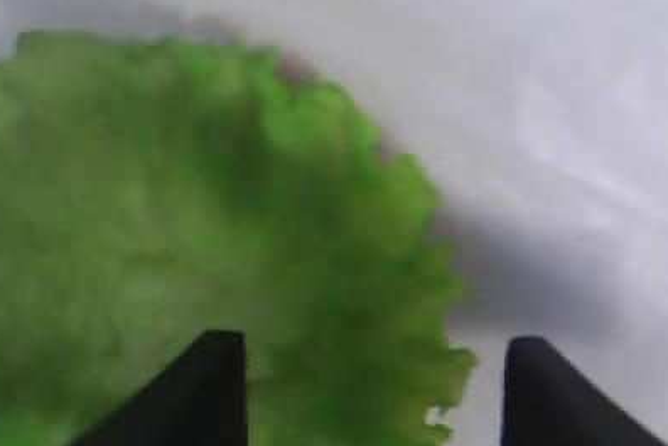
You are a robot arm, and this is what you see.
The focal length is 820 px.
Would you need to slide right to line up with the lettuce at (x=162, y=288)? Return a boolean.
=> False
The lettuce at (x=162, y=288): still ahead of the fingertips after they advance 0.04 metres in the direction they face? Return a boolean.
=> False
